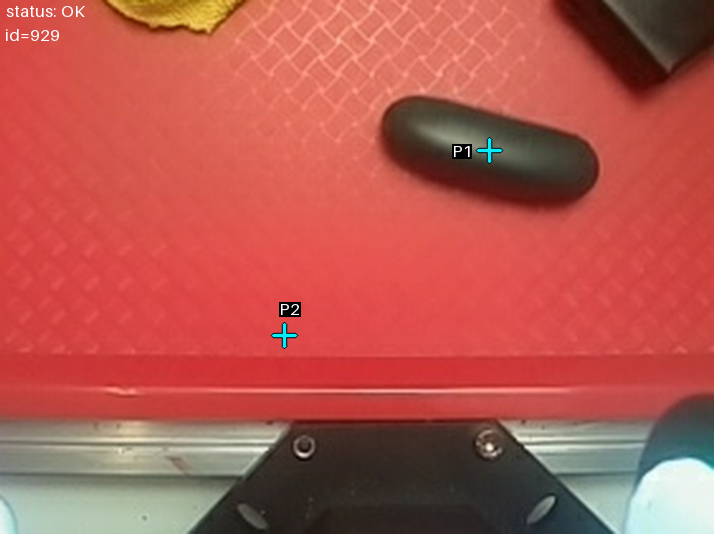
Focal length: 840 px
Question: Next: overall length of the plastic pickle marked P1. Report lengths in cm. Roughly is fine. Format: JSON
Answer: {"estimate_cm": 8}

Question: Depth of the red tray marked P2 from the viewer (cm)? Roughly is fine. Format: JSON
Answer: {"estimate_cm": 29}

